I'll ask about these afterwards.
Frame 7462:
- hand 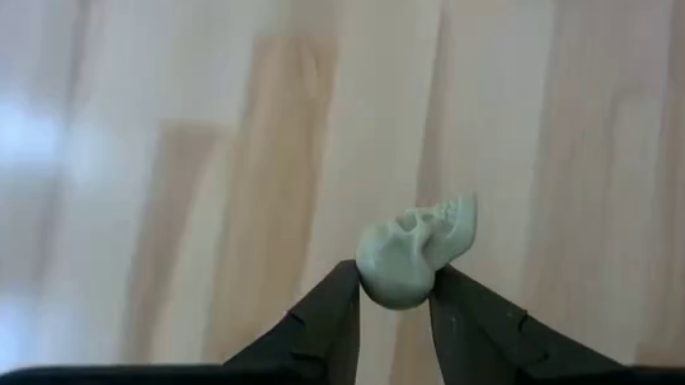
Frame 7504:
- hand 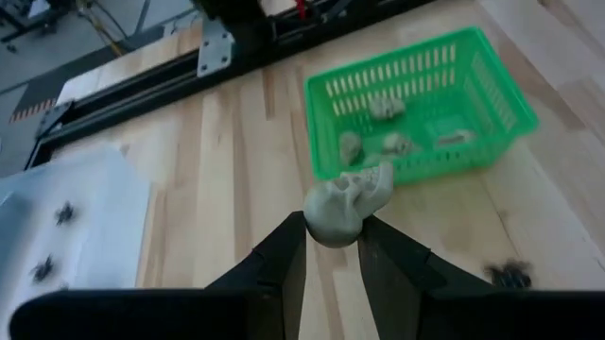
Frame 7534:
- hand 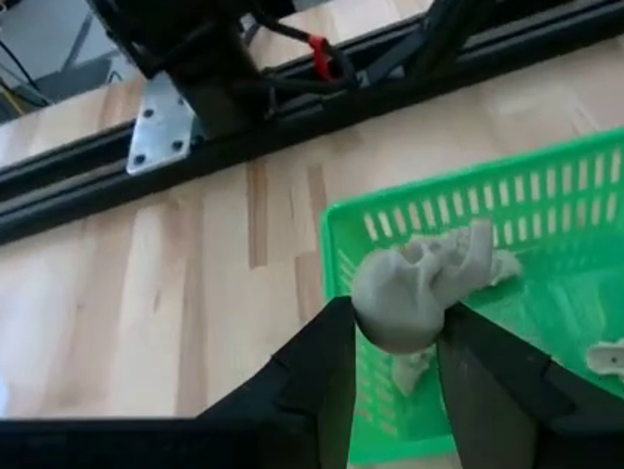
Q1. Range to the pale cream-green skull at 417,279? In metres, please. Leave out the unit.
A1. 0.091

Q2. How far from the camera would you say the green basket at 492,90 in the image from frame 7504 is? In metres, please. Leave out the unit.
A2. 0.235

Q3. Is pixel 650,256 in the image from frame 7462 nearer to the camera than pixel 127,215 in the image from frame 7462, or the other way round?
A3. pixel 650,256 in the image from frame 7462

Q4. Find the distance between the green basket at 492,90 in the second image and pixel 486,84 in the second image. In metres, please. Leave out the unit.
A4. 0.009

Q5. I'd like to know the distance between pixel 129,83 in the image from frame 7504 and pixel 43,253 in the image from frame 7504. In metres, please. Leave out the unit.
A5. 0.255

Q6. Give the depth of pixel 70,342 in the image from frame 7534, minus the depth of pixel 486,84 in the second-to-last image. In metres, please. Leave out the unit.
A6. 0.064

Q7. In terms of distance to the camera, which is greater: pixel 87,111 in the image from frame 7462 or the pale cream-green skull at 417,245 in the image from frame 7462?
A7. pixel 87,111 in the image from frame 7462

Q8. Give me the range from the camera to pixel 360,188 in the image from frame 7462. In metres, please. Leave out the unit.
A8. 0.179

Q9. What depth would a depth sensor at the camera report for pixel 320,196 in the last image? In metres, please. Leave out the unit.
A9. 0.304

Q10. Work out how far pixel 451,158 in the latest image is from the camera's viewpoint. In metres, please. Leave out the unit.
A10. 0.286

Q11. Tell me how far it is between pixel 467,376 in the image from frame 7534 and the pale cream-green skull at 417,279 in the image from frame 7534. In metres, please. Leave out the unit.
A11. 0.020

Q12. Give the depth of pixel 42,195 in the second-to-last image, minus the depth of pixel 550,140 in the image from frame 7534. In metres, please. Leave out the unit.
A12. 0.124

